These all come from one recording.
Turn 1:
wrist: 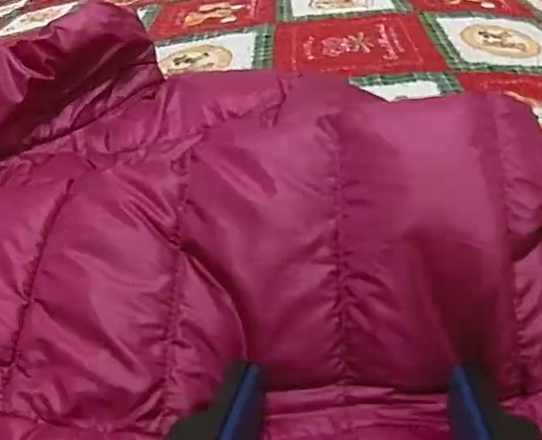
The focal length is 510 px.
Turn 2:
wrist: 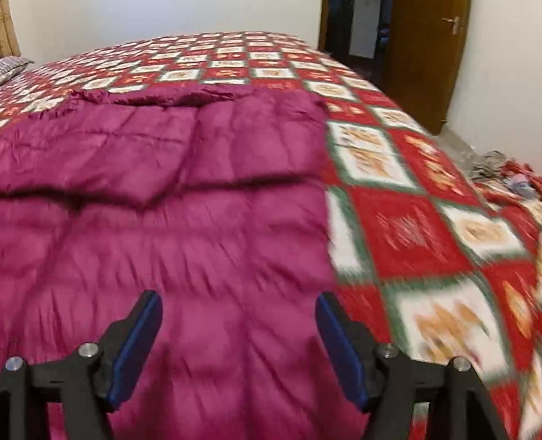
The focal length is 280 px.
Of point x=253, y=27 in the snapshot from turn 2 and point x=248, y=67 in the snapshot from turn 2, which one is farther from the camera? point x=253, y=27 in the snapshot from turn 2
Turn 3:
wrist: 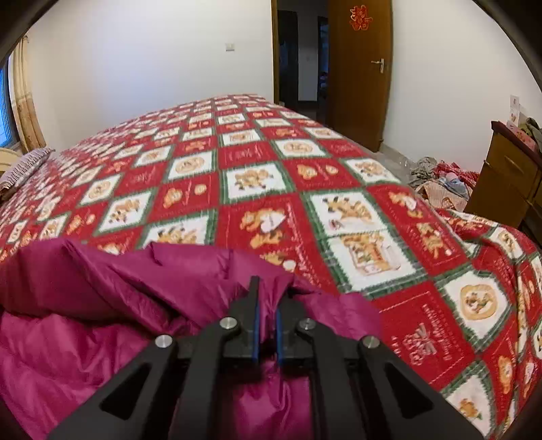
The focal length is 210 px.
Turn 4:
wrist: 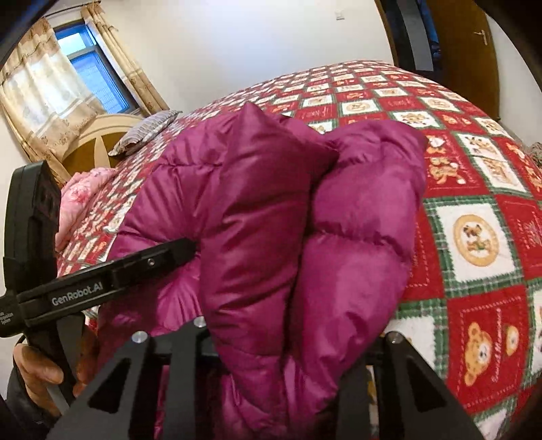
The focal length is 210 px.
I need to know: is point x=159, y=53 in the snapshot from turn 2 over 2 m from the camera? no
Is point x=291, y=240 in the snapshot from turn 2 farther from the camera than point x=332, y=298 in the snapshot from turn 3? yes
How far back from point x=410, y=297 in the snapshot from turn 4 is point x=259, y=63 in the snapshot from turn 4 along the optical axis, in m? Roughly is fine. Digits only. 1.29
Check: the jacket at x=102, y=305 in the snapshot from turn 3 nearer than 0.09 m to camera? no
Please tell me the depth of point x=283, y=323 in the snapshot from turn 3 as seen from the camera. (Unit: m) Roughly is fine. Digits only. 0.09
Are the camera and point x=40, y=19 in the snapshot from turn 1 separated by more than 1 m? no
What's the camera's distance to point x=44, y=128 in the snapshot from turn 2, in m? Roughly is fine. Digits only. 0.24
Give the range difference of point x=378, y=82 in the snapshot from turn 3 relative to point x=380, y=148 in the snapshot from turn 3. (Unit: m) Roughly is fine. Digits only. -0.40
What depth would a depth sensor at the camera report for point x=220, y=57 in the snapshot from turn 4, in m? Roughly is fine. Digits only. 1.35
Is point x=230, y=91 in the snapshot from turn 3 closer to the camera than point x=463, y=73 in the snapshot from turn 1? no
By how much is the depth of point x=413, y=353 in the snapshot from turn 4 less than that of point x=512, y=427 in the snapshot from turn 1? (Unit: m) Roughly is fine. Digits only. 0.02
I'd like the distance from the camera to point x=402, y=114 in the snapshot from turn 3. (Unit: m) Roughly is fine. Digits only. 1.39
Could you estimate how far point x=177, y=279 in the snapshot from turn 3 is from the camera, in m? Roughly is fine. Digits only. 0.12
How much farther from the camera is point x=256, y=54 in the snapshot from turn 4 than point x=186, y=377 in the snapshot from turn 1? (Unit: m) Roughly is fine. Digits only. 1.21
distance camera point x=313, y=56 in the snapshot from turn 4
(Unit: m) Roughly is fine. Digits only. 1.36
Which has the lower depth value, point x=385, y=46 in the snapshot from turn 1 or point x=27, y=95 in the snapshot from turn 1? point x=27, y=95 in the snapshot from turn 1
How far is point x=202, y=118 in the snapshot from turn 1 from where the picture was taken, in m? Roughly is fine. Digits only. 0.23
